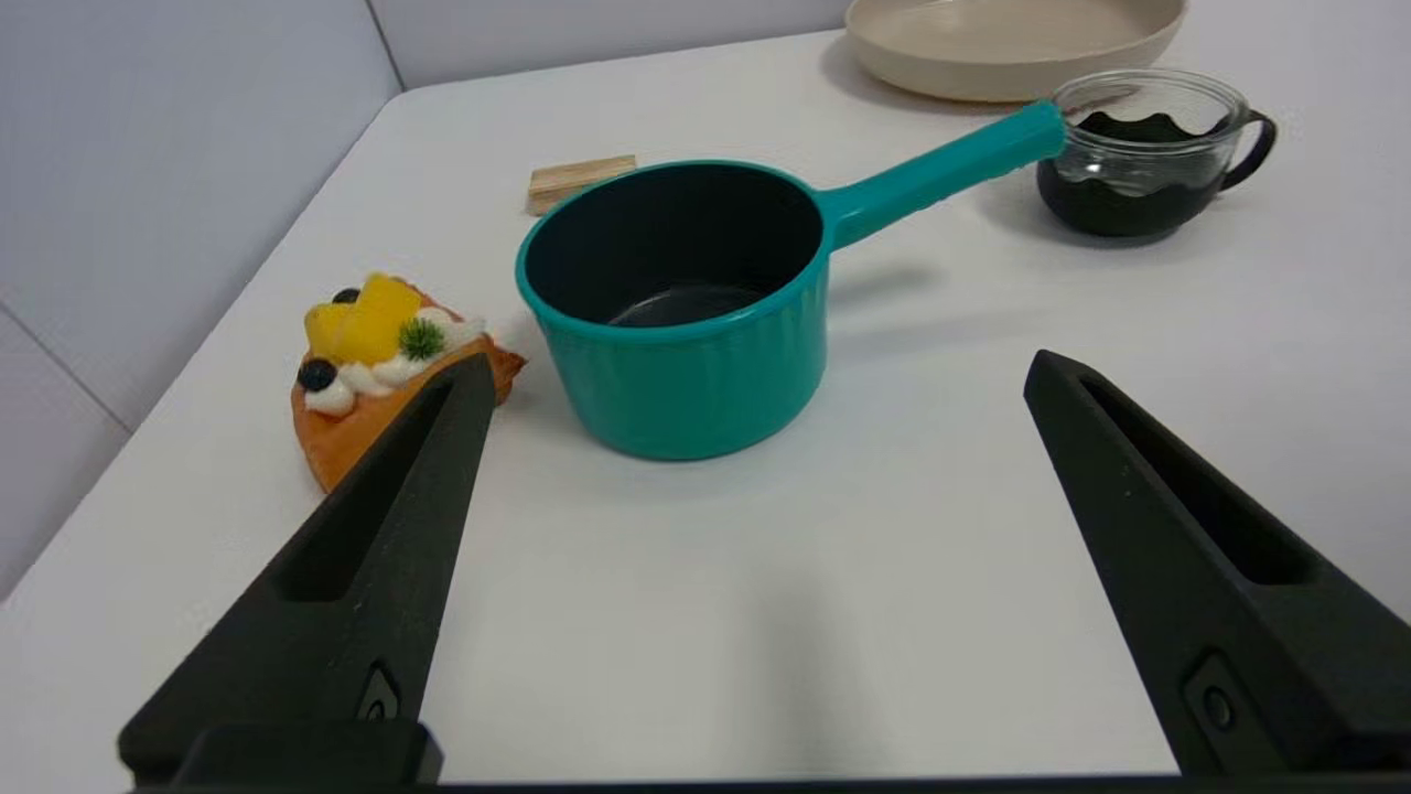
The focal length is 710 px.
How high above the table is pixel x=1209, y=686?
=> approx. 10.9 cm
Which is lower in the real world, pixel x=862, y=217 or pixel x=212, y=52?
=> pixel x=862, y=217
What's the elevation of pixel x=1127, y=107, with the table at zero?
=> approx. 3.6 cm
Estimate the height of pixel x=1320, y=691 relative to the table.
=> approx. 12.2 cm
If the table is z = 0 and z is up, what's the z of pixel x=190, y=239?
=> approx. 3.4 cm
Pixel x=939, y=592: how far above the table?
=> approx. 0.0 cm
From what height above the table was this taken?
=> approx. 19.1 cm
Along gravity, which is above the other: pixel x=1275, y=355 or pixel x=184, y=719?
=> pixel x=184, y=719
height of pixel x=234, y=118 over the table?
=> approx. 6.4 cm
